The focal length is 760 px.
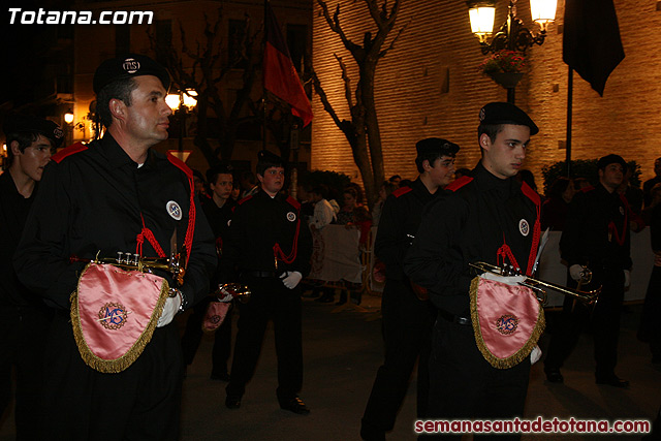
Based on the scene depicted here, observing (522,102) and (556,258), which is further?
(522,102)

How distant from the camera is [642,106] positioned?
16.5 m

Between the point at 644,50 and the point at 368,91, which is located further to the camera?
the point at 368,91

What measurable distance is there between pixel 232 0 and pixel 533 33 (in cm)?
2988

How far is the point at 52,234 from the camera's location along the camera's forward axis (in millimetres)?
3330

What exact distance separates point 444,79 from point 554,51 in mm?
4181

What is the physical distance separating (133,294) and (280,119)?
129 ft

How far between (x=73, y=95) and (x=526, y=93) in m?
40.6

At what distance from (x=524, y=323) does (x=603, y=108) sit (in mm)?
14964

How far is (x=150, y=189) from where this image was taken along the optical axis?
3.59 m

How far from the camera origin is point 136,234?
345 cm

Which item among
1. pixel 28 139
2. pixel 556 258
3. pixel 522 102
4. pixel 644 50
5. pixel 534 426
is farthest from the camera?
pixel 522 102

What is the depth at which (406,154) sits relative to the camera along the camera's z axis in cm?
2436

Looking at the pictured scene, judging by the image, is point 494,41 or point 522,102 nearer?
point 494,41

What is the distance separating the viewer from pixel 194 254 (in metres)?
3.76

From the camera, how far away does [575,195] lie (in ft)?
27.1

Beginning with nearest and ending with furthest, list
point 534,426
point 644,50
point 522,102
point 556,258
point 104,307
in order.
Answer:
point 104,307
point 534,426
point 556,258
point 644,50
point 522,102

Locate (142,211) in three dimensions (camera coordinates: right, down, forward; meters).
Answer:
(-0.87, -0.04, 3.52)

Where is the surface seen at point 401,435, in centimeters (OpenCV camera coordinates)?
(59, 180, 638)

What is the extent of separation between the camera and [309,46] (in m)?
44.3

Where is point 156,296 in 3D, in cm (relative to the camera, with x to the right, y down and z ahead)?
(-74, 33, 325)

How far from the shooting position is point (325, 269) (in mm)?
13984

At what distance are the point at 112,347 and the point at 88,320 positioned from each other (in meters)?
0.15
